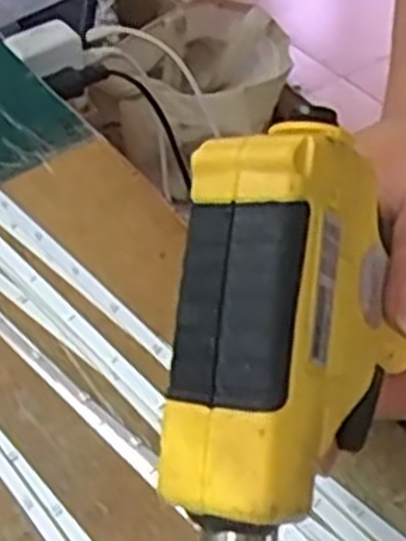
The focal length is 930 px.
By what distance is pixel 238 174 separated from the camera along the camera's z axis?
0.20 m

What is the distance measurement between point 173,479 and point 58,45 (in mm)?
429

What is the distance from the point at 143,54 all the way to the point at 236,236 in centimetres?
78.9

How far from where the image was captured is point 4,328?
1.084 feet

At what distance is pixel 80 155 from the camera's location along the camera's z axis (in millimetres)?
406

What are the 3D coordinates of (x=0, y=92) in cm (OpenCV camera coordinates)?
(-9.8, -8.7, 44.0)

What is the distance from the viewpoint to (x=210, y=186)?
0.661ft

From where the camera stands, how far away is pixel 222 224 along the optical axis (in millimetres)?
198

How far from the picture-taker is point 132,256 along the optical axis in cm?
36.6

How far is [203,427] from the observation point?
192 millimetres

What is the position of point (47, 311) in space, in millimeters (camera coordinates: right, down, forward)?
(-58, 15, 338)

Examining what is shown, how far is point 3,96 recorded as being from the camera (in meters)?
0.44

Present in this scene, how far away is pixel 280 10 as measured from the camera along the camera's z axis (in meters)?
2.75

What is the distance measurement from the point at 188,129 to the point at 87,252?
19.79 inches

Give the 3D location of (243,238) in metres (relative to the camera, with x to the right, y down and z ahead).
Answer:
(0.008, -0.007, 0.195)
